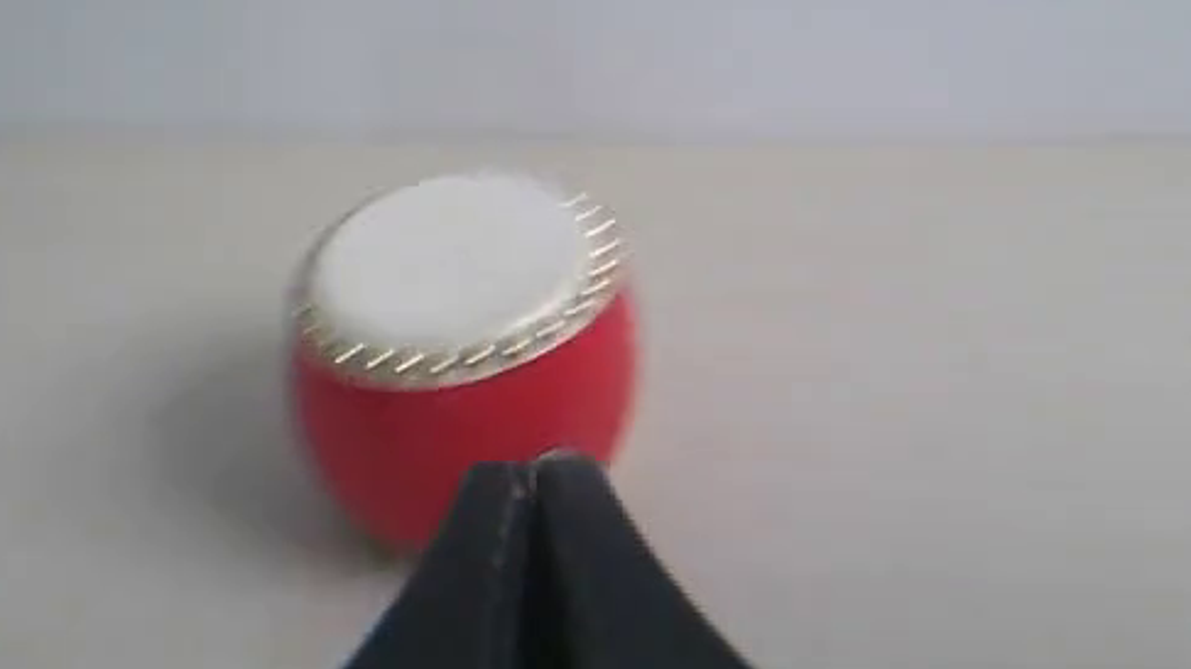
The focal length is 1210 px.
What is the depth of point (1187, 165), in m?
0.611
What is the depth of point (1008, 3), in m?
0.603
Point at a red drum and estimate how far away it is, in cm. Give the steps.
Pixel: (464, 344)
Edges: (295, 421), (624, 269)
Apparent span = √((624 - 295)² + (421 - 269)²) = 362 px
Physical span ≈ 13.4 cm
Depth = focal length · physical span / apparent span = 1210 · 13.4 / 362 = 44.8 cm
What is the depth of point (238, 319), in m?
0.611
